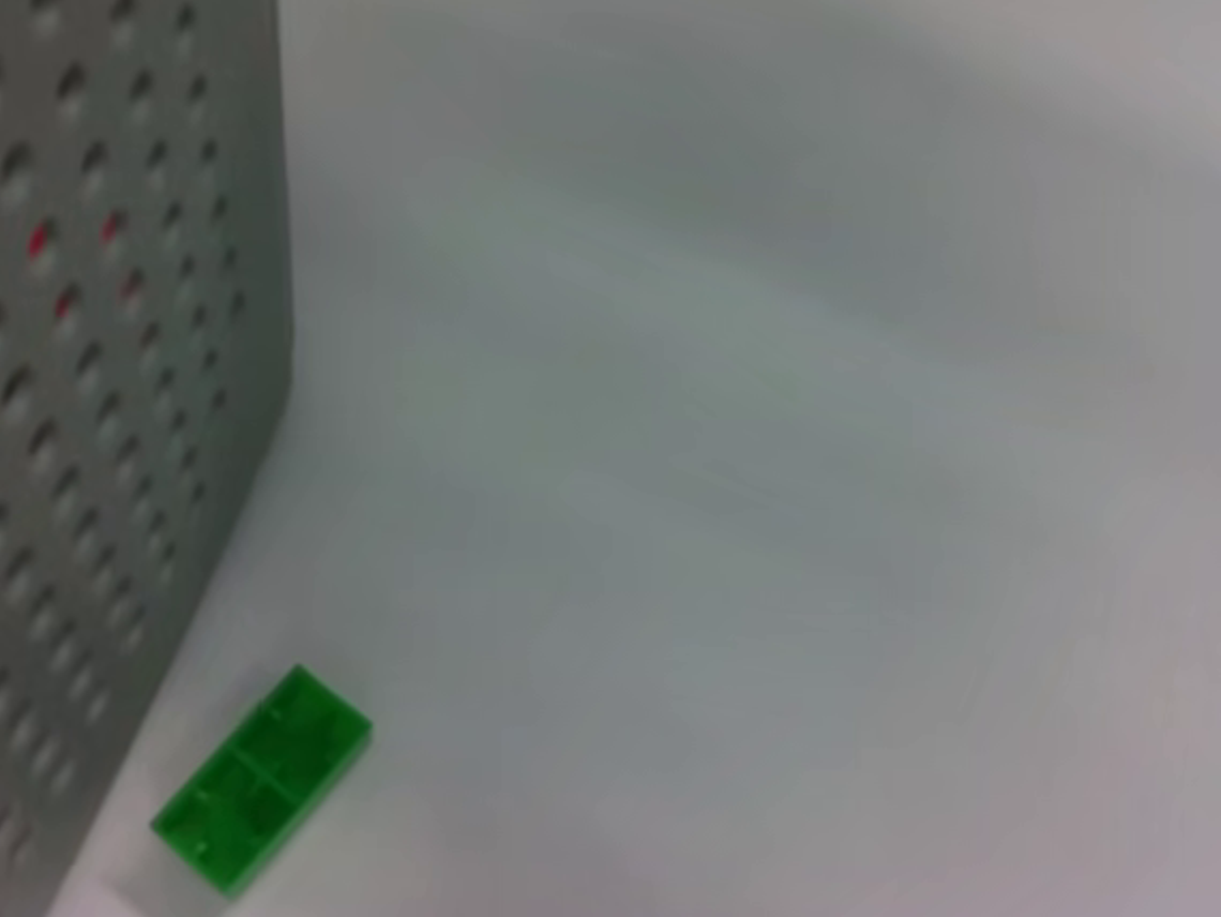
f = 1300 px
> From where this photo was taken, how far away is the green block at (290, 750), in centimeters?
Looks like 19.9 cm.
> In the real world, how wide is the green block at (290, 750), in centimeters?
Something like 1.7 cm.
